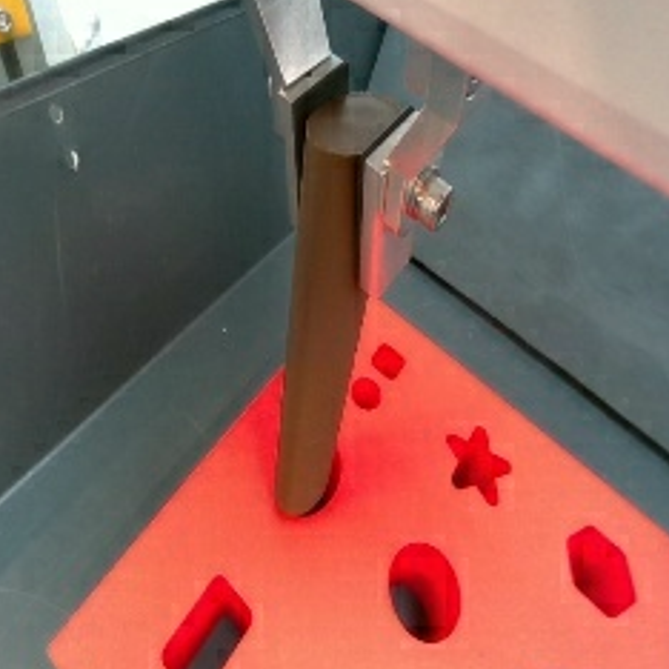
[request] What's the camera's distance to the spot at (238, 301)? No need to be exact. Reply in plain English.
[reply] About 14 in.
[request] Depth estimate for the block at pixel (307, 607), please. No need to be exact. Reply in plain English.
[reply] Around 8 in.
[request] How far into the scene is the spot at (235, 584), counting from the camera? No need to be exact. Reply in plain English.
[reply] Its depth is about 8 in.
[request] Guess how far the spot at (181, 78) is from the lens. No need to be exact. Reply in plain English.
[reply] Depth: 11 in.
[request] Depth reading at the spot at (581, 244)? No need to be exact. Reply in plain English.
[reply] It's about 14 in away.
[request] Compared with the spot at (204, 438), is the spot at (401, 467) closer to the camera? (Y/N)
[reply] Y
